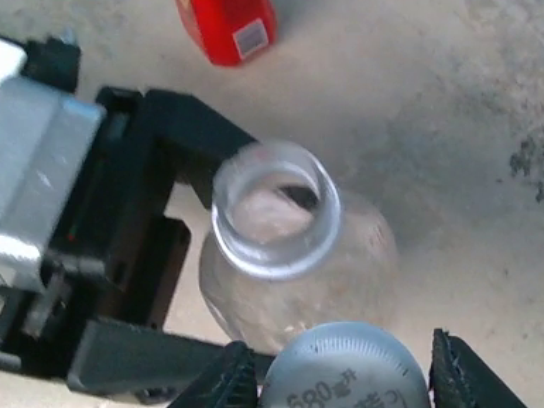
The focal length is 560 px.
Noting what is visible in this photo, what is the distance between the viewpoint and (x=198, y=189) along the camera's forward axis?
0.219 meters

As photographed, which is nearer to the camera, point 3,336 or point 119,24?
point 3,336

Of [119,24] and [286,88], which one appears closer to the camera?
[286,88]

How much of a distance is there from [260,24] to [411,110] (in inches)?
5.05

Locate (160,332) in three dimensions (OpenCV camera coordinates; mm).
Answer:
(-33, 39, 175)

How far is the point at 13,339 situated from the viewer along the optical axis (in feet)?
0.567

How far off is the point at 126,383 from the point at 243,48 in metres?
0.298

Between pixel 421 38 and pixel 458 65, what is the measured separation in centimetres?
3.7

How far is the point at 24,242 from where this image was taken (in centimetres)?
12.2

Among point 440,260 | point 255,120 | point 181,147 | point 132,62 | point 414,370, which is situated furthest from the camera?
point 132,62

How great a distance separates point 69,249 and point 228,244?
2.66 inches

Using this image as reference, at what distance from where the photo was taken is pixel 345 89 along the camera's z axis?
416 mm

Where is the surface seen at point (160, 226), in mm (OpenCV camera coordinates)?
(-42, 8, 220)

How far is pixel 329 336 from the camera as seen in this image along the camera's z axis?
9.8 centimetres

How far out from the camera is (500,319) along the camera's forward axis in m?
0.348

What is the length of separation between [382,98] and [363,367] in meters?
0.339

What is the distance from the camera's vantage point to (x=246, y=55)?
42.2cm

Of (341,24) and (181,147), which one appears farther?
(341,24)

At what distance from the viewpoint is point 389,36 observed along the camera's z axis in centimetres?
42.6

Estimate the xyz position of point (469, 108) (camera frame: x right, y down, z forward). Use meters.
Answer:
(0.147, -0.072, 0.397)

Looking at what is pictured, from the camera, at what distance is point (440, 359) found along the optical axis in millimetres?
86

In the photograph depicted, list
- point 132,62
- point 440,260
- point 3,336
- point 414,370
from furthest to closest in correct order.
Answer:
point 132,62
point 440,260
point 3,336
point 414,370

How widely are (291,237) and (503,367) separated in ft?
0.896
